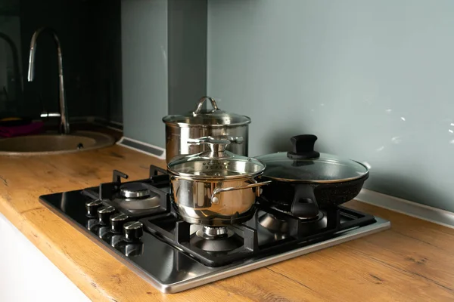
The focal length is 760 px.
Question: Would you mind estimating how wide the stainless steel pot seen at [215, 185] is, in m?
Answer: 0.193

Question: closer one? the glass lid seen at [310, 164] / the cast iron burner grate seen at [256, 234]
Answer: cast iron burner grate

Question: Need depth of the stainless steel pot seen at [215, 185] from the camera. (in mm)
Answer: 1459

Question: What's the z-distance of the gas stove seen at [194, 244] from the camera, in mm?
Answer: 1515

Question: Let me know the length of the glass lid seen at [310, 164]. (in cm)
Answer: 24.9

